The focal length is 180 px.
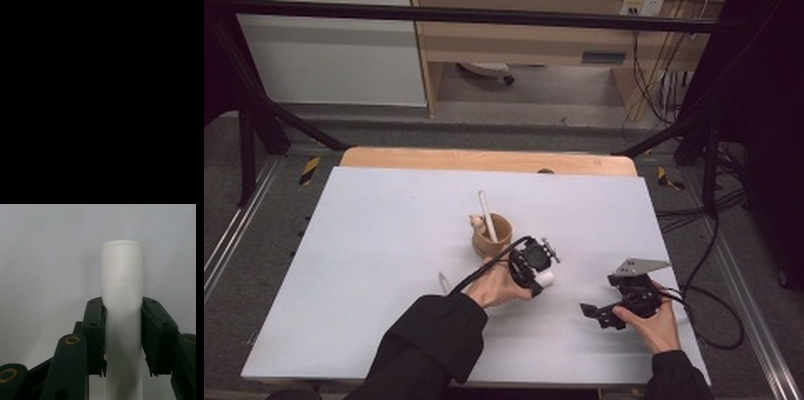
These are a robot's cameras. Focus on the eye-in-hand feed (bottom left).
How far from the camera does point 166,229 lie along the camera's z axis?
11.6 centimetres

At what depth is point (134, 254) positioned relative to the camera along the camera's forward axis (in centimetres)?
8.0

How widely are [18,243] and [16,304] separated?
0.136 feet

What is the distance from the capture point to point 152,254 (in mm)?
115

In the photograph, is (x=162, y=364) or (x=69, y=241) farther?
(x=69, y=241)

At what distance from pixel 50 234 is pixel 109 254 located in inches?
2.32

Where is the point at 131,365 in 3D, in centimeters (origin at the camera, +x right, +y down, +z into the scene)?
(1.6, 2.9, 8.1)

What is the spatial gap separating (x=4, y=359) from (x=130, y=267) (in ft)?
0.317

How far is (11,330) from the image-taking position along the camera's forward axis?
11.5 centimetres

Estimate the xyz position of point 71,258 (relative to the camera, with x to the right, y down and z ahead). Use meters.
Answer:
(-0.017, -0.029, 0.118)

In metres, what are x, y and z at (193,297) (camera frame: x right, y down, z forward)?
(0.060, -0.003, 0.110)

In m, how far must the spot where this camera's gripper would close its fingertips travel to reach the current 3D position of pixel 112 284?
0.037

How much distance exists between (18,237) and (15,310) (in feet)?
0.164

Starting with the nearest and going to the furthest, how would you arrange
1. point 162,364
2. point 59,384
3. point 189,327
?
1. point 59,384
2. point 162,364
3. point 189,327

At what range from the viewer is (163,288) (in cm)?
11.2

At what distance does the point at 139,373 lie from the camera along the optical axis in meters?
0.084

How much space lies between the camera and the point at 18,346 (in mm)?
114

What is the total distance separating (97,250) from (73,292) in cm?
3.2

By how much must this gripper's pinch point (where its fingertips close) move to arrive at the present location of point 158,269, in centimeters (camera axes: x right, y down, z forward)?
(2.6, -2.8, 0.0)

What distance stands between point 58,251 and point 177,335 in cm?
8.9

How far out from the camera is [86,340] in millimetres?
68

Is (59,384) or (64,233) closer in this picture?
(59,384)

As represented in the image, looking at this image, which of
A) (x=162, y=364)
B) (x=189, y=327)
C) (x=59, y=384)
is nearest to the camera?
(x=59, y=384)

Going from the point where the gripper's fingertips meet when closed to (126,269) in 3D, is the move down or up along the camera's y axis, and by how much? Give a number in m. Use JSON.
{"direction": "up", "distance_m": 0.022}

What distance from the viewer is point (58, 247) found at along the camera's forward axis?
0.390ft

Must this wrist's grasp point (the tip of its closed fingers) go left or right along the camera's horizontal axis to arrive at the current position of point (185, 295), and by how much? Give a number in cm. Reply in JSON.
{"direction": "right", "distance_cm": 4.3}
